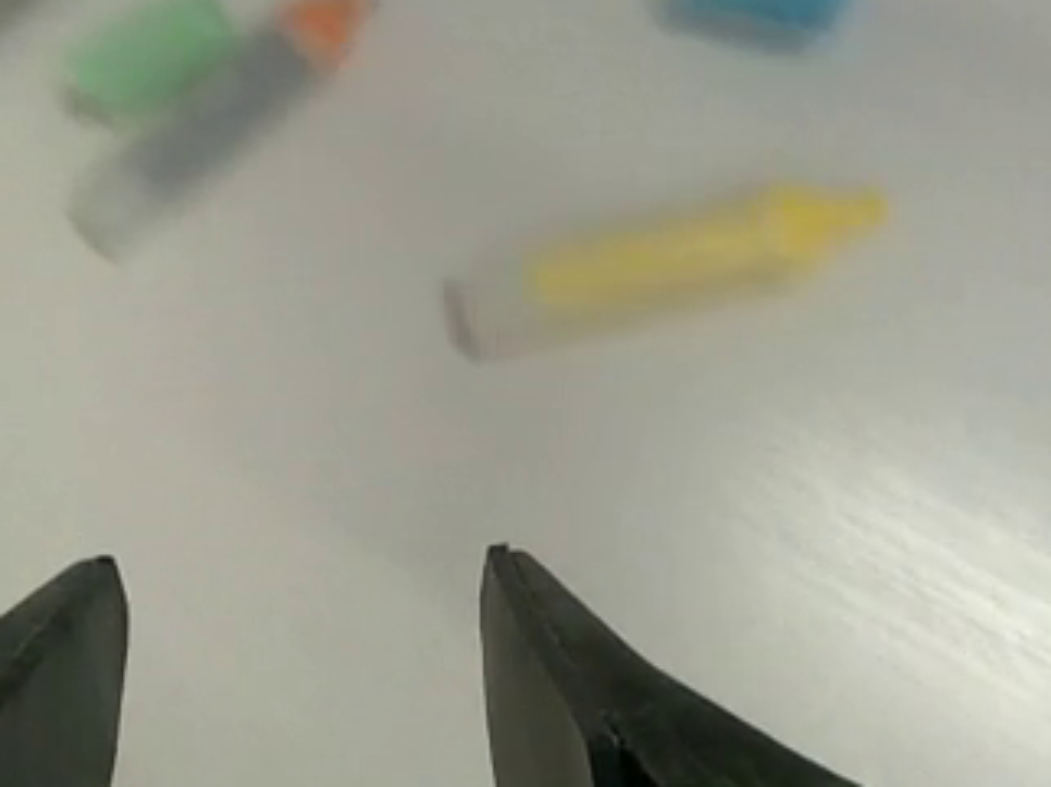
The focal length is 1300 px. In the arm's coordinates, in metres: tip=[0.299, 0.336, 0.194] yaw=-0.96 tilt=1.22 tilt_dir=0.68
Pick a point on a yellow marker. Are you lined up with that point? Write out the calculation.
Yellow marker: pixel (553, 292)
Going straight down, the gripper lands at: (470, 728)
Gap right in the picture: about 0.026 m
Gap up in the picture: about 0.105 m
Picture right, in the arm's axes = (cos(yaw), sin(yaw)) = (cos(-0.96), sin(-0.96)) = (0.574, -0.819)
Picture up, in the arm's axes = (-sin(yaw), cos(yaw)) = (0.819, 0.574)
Move = gap right * picture right + gap up * picture up = 0.026 * (0.574, -0.819) + 0.105 * (0.819, 0.574) = (0.101, 0.039) m
Goal = tip + move = (0.299, 0.336) + (0.101, 0.039) = (0.400, 0.375) m
Distance to move = sqrt(0.101^2 + 0.039^2) = 0.108 m
Lined up (within 0.02 m)? 0.108 >= 0.02, so no
